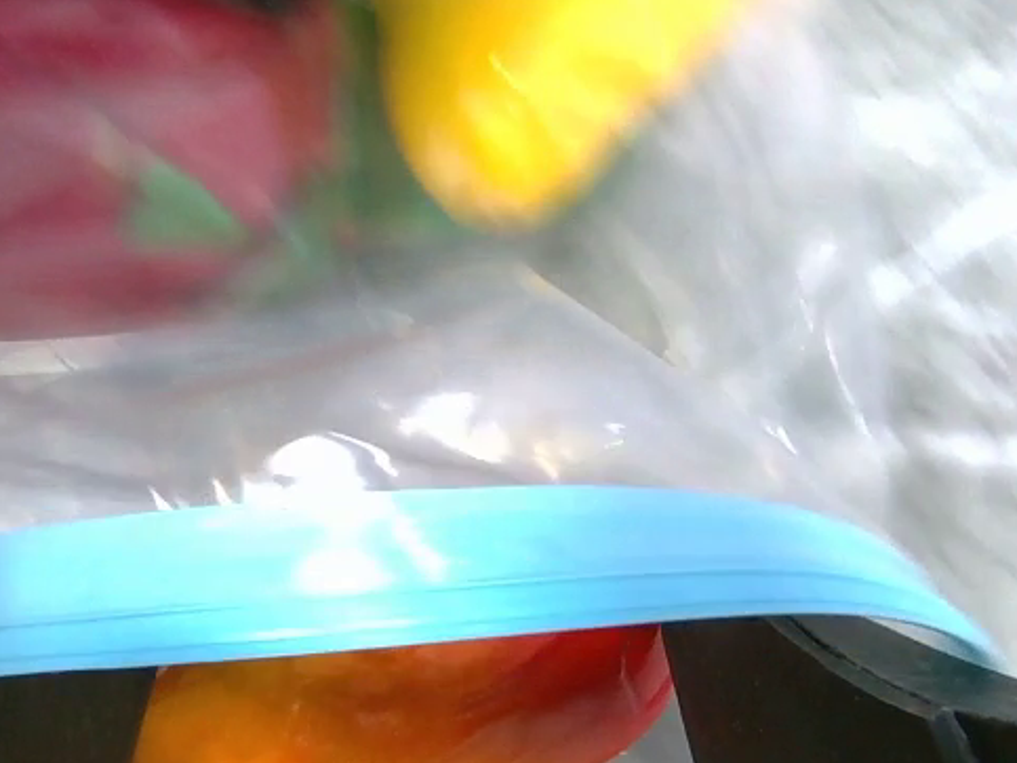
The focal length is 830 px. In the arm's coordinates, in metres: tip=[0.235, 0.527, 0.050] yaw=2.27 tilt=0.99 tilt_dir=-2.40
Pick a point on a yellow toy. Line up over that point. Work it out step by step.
Yellow toy: at (531, 47)
Going straight down, the gripper lands at: (428, 539)
Gap right in the picture ≈ 0.021 m
Gap up in the picture ≈ 0.076 m
Picture right, in the arm's axes = (cos(yaw), sin(yaw)) = (cos(2.27), sin(2.27)) = (-0.644, 0.765)
Picture up, in the arm's axes = (-sin(yaw), cos(yaw)) = (-0.765, -0.644)
Move = gap right × picture right + gap up × picture up = 0.021 × (-0.644, 0.765) + 0.076 × (-0.765, -0.644) = (-0.072, -0.033) m
Target = tip + move = (0.235, 0.527) + (-0.072, -0.033) = (0.163, 0.494) m
Distance to move = √((-0.072)² + (-0.033)²) = 0.079 m
Lined up already (within 0.02 m)? 0.079 ≥ 0.02, so no
